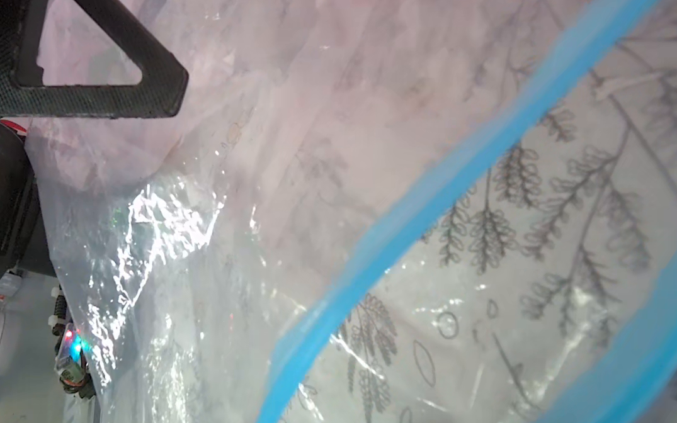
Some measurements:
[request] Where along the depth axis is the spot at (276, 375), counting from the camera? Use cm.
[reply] That's 14.9 cm.
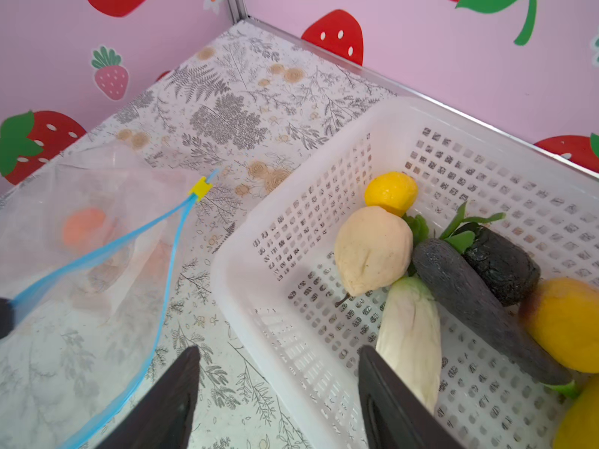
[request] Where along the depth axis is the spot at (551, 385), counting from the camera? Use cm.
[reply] That's 22.8 cm.
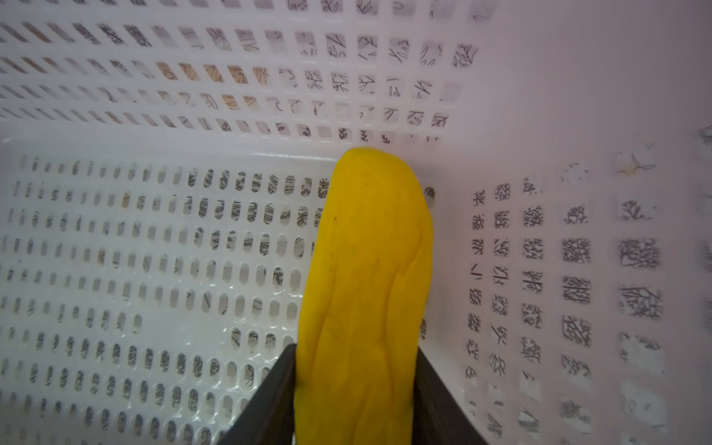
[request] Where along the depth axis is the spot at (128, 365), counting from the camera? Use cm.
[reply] That's 13.9 cm.
